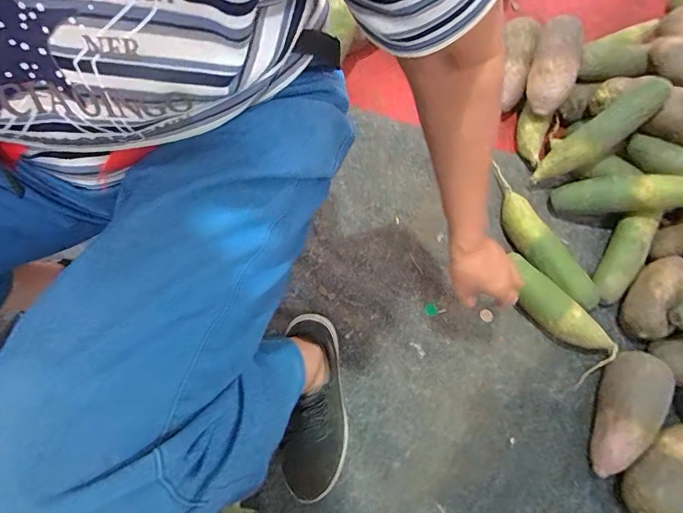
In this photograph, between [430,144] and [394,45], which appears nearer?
[394,45]

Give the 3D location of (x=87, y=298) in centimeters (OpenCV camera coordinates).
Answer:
(-13.3, 2.2, 20.0)

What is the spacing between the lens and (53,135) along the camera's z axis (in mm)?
228

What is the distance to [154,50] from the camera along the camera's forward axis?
195 millimetres

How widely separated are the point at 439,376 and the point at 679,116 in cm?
51.2

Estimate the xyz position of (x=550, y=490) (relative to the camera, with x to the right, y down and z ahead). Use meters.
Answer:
(0.287, 0.324, 0.582)

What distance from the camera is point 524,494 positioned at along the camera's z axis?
0.577 meters

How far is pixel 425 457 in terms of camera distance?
0.583m

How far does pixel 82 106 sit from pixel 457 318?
1.890 ft

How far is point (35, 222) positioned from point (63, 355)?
9.34 inches

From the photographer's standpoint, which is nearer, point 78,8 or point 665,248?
point 78,8

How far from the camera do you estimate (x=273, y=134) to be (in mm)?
291

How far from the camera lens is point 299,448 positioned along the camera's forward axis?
556mm

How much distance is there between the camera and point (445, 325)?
25.49 inches

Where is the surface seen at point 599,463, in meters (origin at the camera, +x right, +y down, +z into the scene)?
(0.348, 0.281, 0.578)

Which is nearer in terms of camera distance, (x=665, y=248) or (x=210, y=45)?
(x=210, y=45)

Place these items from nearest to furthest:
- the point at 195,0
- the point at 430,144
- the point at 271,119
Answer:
the point at 195,0 < the point at 271,119 < the point at 430,144

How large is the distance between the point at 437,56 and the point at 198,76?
196 millimetres

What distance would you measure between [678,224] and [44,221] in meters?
0.845

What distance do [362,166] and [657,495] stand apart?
0.606 m

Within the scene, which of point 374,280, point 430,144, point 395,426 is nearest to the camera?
point 430,144

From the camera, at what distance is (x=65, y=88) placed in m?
0.207

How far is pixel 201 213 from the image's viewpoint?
9.71 inches
